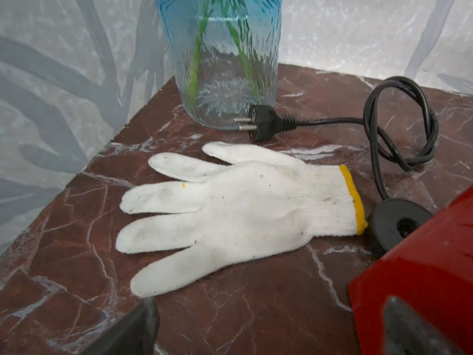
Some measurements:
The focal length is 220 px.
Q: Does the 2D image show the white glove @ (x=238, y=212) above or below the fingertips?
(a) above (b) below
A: (a) above
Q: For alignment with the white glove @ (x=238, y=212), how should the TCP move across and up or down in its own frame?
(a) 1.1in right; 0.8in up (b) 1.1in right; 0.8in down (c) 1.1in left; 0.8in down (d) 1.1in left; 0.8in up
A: (c) 1.1in left; 0.8in down
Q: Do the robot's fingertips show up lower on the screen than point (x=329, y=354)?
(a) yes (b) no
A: (b) no
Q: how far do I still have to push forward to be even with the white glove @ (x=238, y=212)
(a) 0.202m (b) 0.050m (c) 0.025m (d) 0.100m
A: (d) 0.100m
